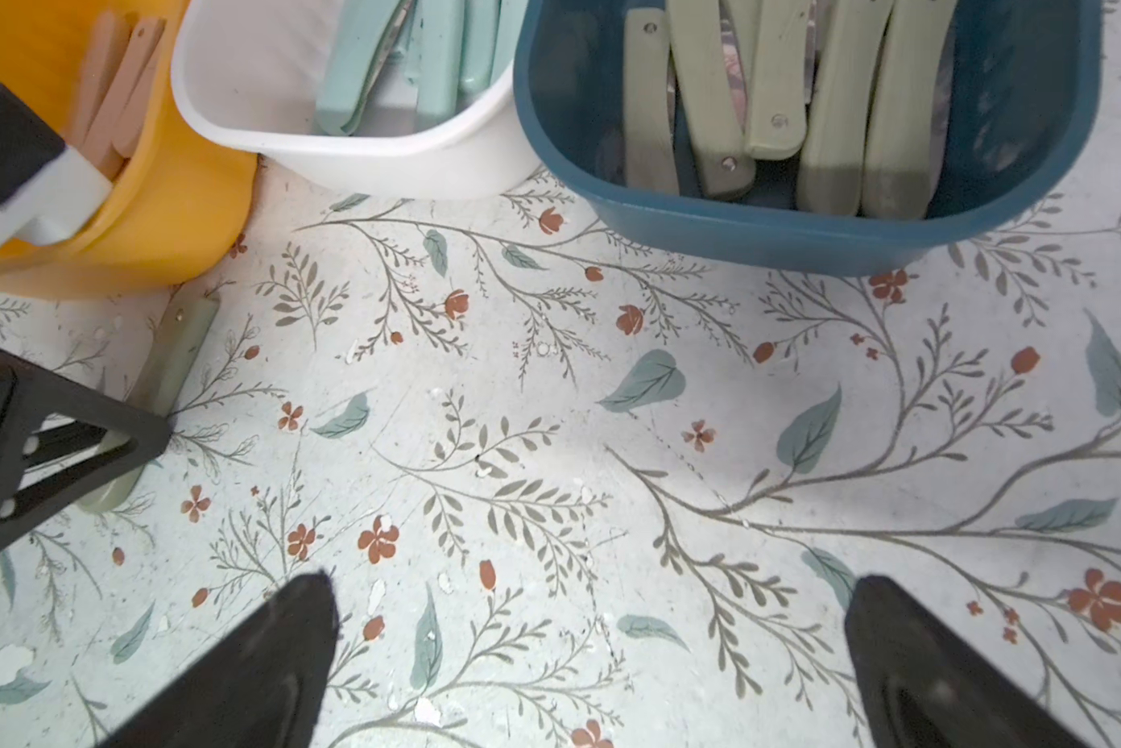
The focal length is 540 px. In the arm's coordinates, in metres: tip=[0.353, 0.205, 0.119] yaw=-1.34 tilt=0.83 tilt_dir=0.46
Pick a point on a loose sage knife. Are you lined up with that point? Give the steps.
Loose sage knife: at (181, 350)
Spot straight below the gripper: (665, 559)
Error right in the picture ~ -0.232 m
Error up in the picture ~ 0.081 m
Picture right, in the arm's axes = (cos(yaw), sin(yaw)) = (cos(-1.34), sin(-1.34)) = (0.229, -0.973)
Picture up, in the arm's axes = (-sin(yaw), cos(yaw)) = (0.973, 0.229)
Move = error right * picture right + error up * picture up = -0.232 * (0.229, -0.973) + 0.081 * (0.973, 0.229) = (0.026, 0.244) m
Goal = tip + move = (0.353, 0.205) + (0.026, 0.244) = (0.379, 0.449) m
Distance to move = sqrt(0.026**2 + 0.244**2) = 0.245 m
Lined up (within 0.02 m)? 0.245 >= 0.02, so no
